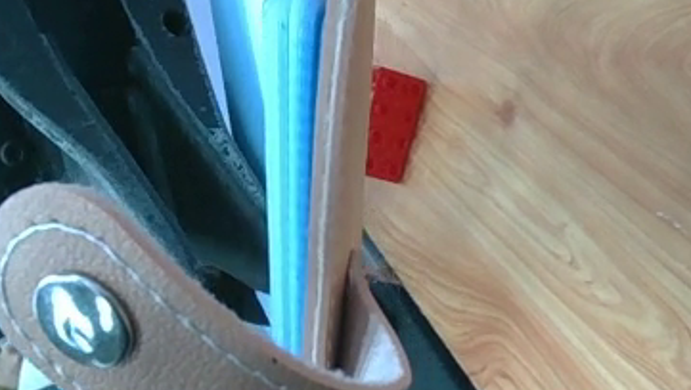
which is deeper the spot at (x=498, y=104) or the spot at (x=215, y=337) -> Comparing how far the spot at (x=498, y=104) and the spot at (x=215, y=337) are from the camera, the farther is the spot at (x=498, y=104).
distance camera the spot at (x=446, y=90) -> The z-distance from the camera to the spot at (x=446, y=90) is 48.1 cm.
How far off is the spot at (x=391, y=65) from the spot at (x=293, y=322)? -> distance from the spot at (x=293, y=322) to the spot at (x=391, y=65) is roughly 46.8 cm
